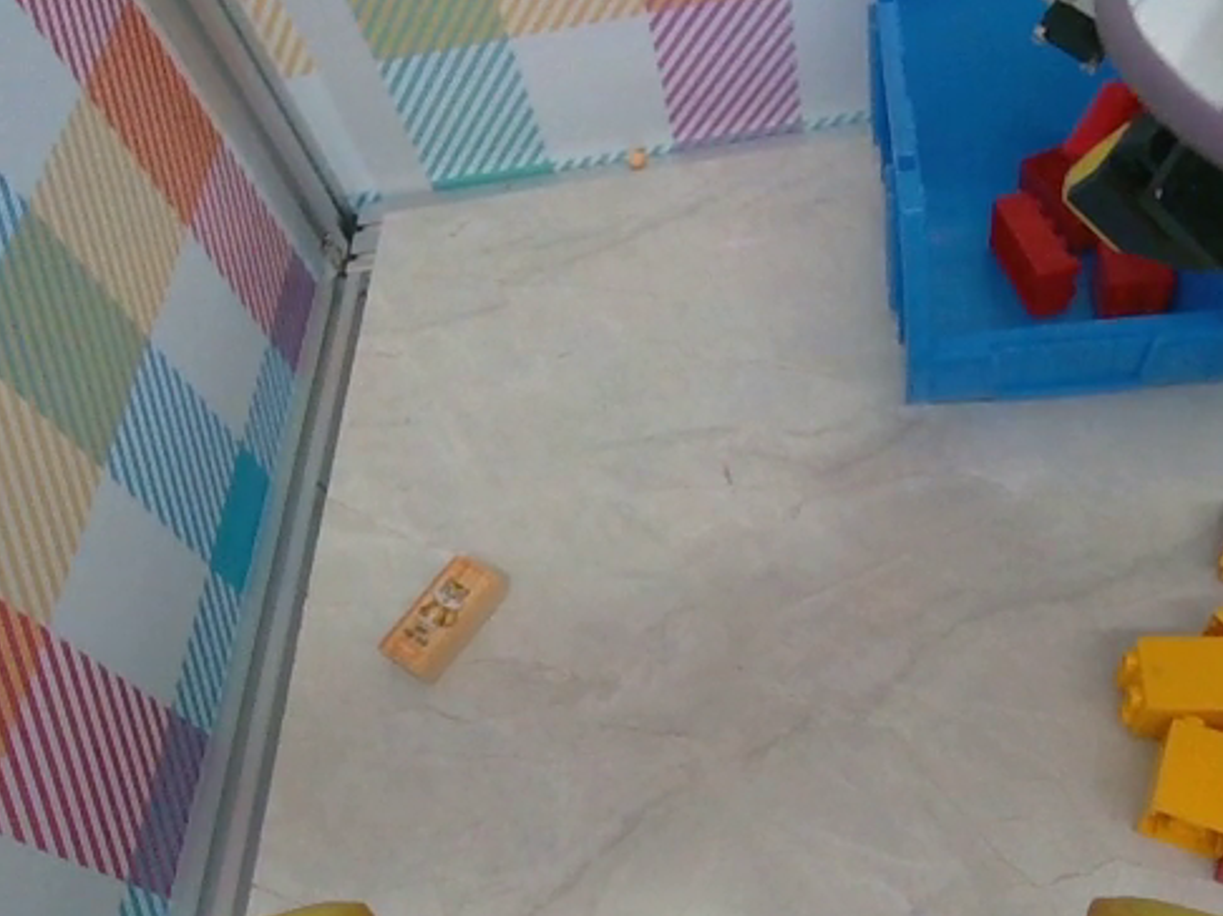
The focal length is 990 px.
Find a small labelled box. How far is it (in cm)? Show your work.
Location: (464, 595)
Endpoints: (403, 667), (488, 567)
Span in pixels = √((488 - 403)² + (667 - 567)²) = 131 px
Real span ≈ 6.2 cm
Depth = focal length × real span / span in pixels = 990 × 6.2 / 131 = 46.9 cm
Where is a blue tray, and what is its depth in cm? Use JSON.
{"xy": [967, 96], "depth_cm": 56.3}
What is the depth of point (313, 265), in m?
0.692
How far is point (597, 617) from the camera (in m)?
0.475
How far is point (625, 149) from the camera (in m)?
0.674
